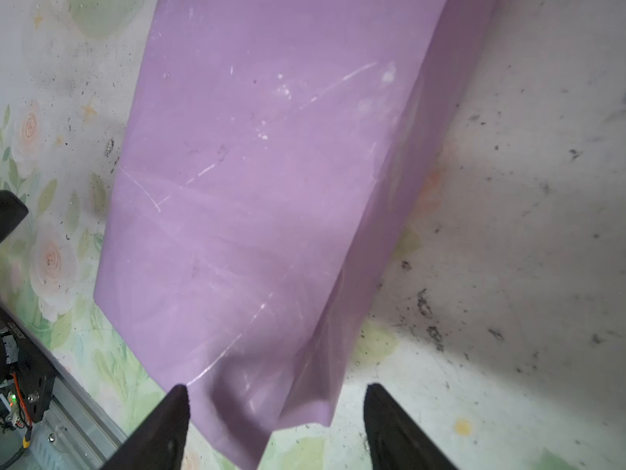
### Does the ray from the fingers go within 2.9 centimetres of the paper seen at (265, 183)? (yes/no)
No

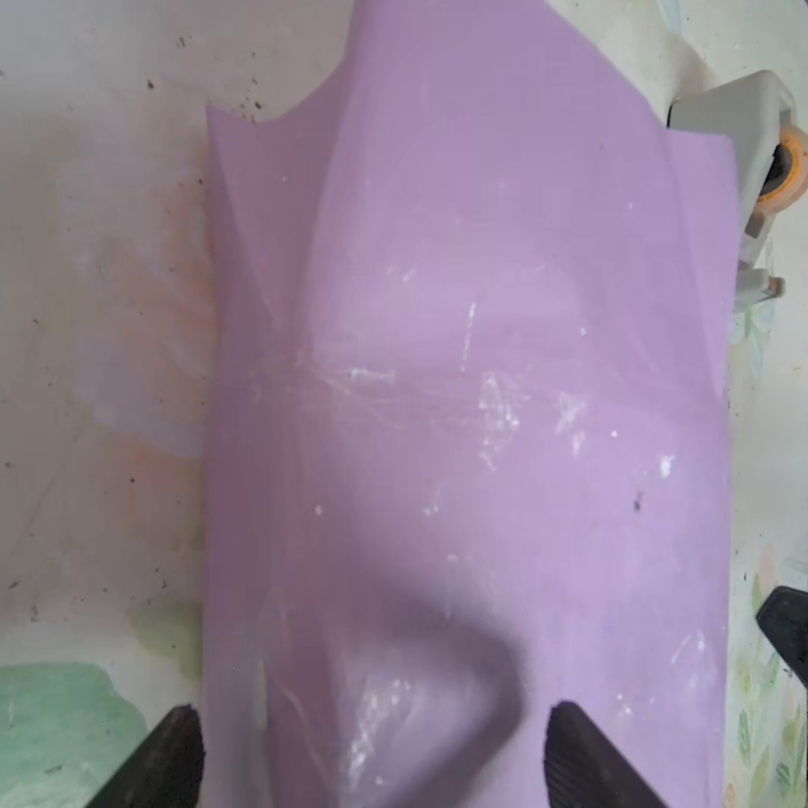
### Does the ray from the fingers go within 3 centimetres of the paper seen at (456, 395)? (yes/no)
No

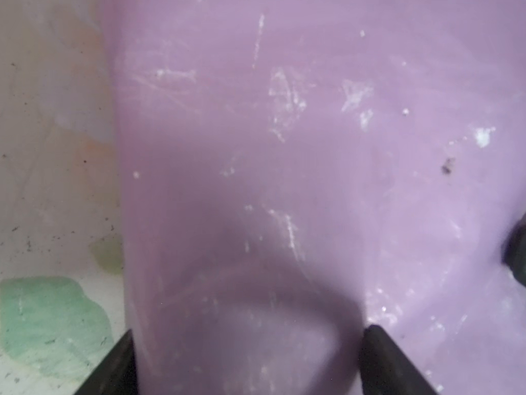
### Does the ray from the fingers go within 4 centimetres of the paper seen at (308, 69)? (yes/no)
No

